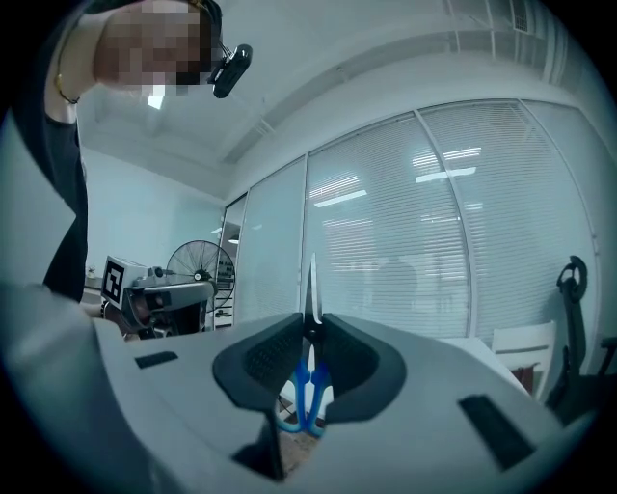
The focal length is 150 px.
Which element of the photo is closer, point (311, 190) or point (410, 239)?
point (410, 239)

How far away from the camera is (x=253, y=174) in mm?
1985

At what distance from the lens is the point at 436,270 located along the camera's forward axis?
0.591 m

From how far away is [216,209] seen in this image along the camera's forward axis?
2.436m

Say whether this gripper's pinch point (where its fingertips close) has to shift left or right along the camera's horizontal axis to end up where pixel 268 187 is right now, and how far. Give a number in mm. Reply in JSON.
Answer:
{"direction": "left", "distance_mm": 494}

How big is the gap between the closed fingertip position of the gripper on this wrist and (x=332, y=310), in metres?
0.908

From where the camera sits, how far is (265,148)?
1.959m

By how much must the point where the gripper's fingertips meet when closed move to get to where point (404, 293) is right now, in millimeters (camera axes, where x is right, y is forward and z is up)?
(508, 566, -217)

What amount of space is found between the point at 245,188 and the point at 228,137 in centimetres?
111.9

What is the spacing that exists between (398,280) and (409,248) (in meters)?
0.182

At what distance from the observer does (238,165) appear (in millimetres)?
2541

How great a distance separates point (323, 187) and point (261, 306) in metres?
1.228

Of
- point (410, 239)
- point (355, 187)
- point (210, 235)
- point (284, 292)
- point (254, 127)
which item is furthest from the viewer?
point (210, 235)

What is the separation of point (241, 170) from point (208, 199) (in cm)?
82.6

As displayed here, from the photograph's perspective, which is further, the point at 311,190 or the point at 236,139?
the point at 236,139

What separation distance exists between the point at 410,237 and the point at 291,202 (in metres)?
1.022

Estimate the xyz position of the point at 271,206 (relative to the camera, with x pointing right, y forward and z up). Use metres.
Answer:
(-0.422, 1.512, 0.391)

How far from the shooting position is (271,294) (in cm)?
125.5

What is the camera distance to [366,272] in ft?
2.711

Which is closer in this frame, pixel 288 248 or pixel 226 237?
pixel 288 248

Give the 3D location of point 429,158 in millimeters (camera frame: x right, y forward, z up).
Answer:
(731, 667, 519)

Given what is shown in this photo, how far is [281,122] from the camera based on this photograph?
190.5 centimetres

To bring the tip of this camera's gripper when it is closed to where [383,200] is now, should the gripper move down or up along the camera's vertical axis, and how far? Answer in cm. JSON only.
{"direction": "up", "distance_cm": 32.2}

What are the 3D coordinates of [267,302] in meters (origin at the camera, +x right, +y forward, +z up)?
(-0.400, 1.268, -0.553)

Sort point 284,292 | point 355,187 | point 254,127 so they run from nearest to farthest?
point 355,187 → point 284,292 → point 254,127

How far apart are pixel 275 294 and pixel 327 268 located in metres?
0.560

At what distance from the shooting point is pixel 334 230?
3.338 feet
